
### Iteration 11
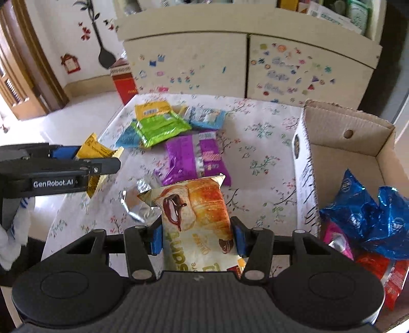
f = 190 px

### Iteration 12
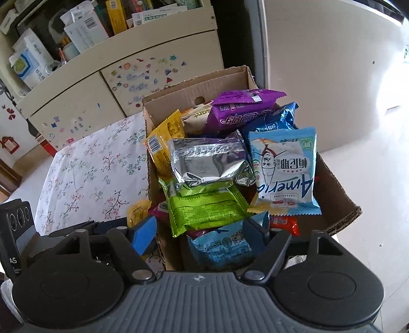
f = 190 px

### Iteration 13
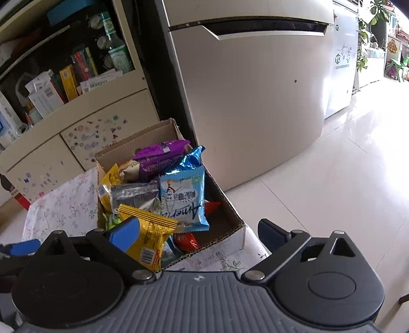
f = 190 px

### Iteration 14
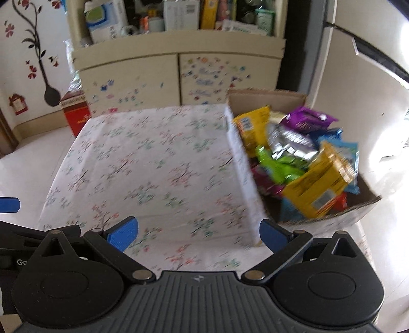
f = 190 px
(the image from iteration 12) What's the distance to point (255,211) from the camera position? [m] about 0.173 meters
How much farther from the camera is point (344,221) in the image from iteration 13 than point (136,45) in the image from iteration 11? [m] 0.212 meters
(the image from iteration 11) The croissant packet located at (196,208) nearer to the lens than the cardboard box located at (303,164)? yes
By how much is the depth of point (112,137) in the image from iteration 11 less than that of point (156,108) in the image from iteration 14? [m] 0.143 meters
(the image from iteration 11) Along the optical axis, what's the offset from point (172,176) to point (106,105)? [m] about 0.683 meters
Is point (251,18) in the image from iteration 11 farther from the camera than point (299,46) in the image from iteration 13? no
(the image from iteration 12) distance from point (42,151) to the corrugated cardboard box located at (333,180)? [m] about 1.459 meters
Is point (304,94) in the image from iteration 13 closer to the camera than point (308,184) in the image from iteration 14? no
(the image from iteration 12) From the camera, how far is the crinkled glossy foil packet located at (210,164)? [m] about 0.191 meters
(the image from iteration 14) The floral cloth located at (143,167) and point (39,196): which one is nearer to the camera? the floral cloth located at (143,167)
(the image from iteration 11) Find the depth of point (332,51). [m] about 0.228 meters
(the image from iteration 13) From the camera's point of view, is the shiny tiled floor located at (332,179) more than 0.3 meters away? yes
